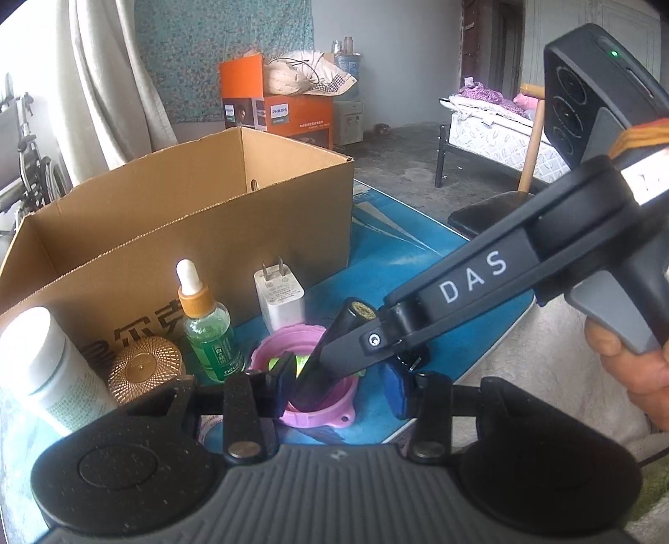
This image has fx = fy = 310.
For this image, is the camera closer to the spot at pixel [208, 151] or not, when compared with the spot at pixel [321, 123]?
[A] No
[B] Yes
B
Quick one: depth of the spot at pixel [543, 248]?
[A] 3.1 centimeters
[B] 1.4 centimeters
[C] 0.6 centimeters
[D] 6.8 centimeters
D
How far into the scene is the spot at pixel [477, 281], counting from the camera?
[A] 7.8 centimeters
[B] 5.0 centimeters
A
Say which is more distant from the camera: the spot at pixel [428, 55] or the spot at pixel [302, 206].
[A] the spot at pixel [302, 206]
[B] the spot at pixel [428, 55]
B
In the actual world, the spot at pixel [477, 281] is how far from the spot at pixel [543, 248]?
2.1 centimeters.
